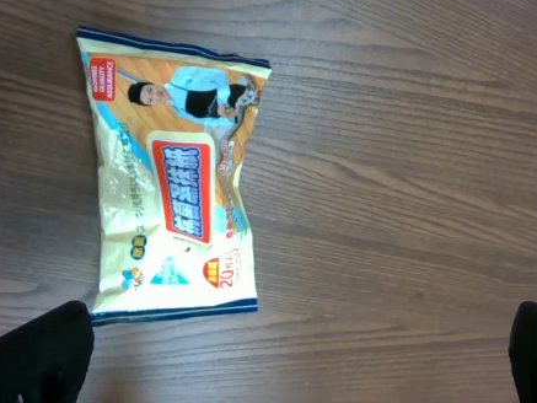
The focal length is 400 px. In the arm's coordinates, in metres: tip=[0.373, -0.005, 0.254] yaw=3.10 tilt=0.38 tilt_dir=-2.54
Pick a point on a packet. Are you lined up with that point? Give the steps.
Packet: pixel (173, 93)
Where the gripper would land: (204, 165)
Gap right in the picture ~ -0.018 m
Gap up in the picture ~ 0.051 m
Picture right, in the arm's axes = (cos(yaw), sin(yaw)) = (cos(3.10), sin(3.10)) = (-0.999, 0.042)
Picture up, in the arm's axes = (-sin(yaw), cos(yaw)) = (-0.042, -0.999)
Move = gap right * picture right + gap up * picture up = -0.018 * (-0.999, 0.042) + 0.051 * (-0.042, -0.999) = (0.016, -0.052) m
New position = tip + move = (0.373, -0.005) + (0.016, -0.052) = (0.389, -0.057) m
Length of the move = sqrt(0.016**2 + (-0.052)**2) = 0.054 m
Lined up (within 0.02 m)? 0.054 >= 0.02, so no
